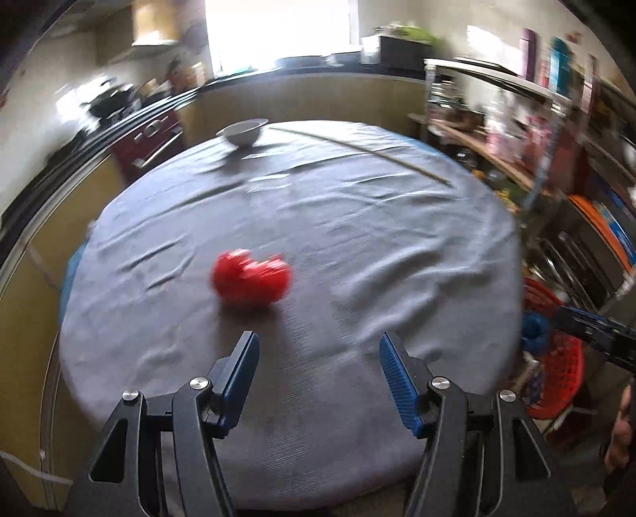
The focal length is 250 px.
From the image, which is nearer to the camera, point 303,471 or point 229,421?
point 229,421

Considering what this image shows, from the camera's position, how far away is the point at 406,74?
1.15 metres

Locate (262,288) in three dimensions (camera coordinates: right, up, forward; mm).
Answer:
(-49, -13, 213)

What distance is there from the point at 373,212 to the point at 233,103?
144.5 cm

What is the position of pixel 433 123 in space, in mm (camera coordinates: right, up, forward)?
(506, 653, 832)

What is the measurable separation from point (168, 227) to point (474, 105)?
1681 mm

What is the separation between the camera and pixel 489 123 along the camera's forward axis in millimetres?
534

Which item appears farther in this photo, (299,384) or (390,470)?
(299,384)

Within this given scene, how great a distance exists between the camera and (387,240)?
297 mm

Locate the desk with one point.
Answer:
(358, 223)

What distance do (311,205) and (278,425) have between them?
0.29 metres

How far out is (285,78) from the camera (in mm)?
1141

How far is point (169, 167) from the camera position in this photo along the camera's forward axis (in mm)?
533

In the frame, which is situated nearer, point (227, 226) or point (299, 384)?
point (299, 384)

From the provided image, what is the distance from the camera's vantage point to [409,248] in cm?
28.4

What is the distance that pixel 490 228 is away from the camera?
0.30 meters

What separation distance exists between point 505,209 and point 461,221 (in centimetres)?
10.8

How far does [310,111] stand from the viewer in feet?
4.27
